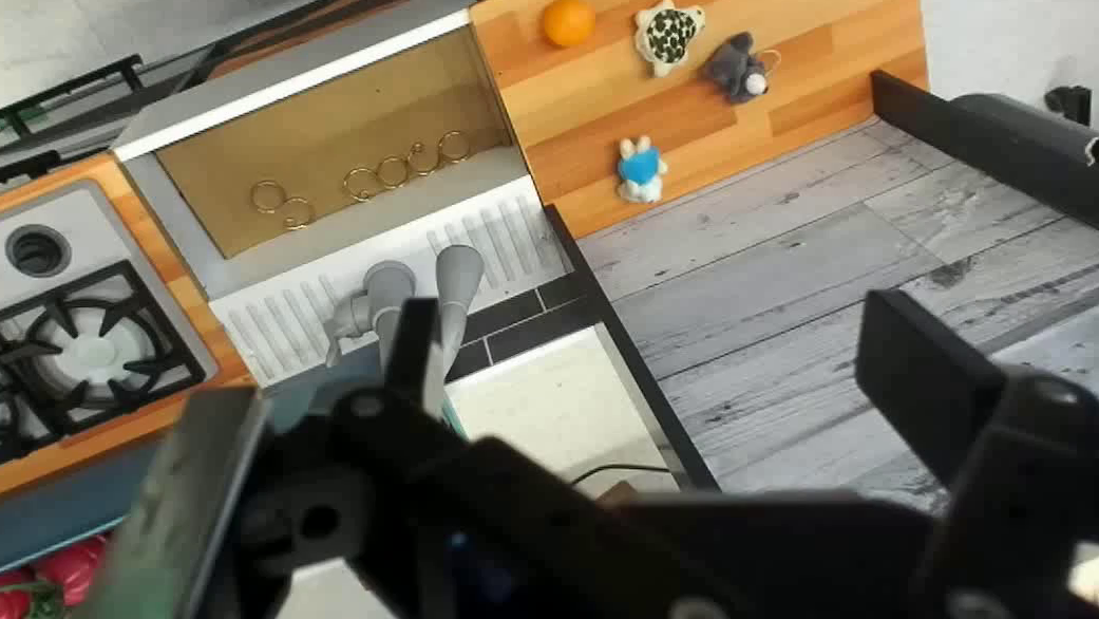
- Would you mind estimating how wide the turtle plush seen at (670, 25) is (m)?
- Something like 0.069m.
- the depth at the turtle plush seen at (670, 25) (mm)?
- I'd estimate 719mm.
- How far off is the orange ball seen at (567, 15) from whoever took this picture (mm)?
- 679mm, roughly.
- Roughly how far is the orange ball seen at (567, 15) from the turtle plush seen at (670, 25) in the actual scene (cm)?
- My estimate is 10.6cm.
